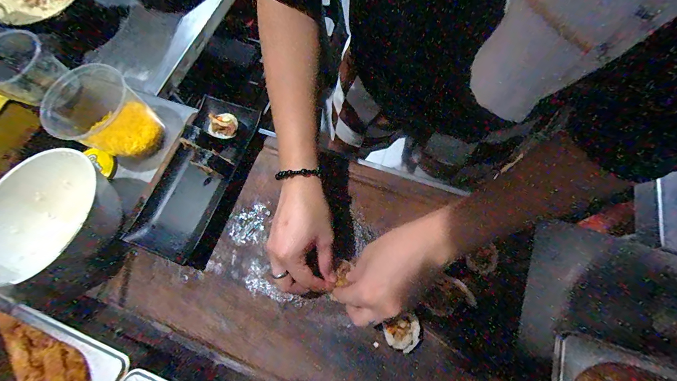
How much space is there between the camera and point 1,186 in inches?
14.82

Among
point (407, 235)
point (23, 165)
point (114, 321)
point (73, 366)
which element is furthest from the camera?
point (23, 165)

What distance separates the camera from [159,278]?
14.49 inches

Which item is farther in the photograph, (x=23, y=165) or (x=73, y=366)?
(x=23, y=165)

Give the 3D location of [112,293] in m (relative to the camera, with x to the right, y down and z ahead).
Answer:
(-0.273, 0.125, 0.347)

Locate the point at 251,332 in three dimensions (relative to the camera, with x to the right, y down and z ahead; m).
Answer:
(-0.105, 0.171, 0.347)

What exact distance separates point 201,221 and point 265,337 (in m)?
0.173

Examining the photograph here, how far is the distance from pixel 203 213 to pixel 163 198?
2.06 inches

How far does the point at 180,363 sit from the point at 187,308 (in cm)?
6.0

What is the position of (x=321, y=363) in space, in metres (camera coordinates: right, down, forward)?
(-0.019, 0.197, 0.328)

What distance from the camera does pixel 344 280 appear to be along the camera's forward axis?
337mm

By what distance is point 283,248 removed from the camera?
29.0cm

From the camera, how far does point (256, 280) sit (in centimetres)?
36.3

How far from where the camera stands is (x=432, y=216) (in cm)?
26.9

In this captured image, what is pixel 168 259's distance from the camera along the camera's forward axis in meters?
0.372

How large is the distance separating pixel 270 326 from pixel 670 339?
0.447 metres

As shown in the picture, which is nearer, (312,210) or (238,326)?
(312,210)

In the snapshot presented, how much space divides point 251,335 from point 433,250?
241 mm

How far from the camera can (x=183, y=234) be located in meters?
0.382

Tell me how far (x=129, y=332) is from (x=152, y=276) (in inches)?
2.58

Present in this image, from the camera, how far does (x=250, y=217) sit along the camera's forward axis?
38.9 cm

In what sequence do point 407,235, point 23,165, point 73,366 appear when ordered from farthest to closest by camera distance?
point 23,165 → point 73,366 → point 407,235
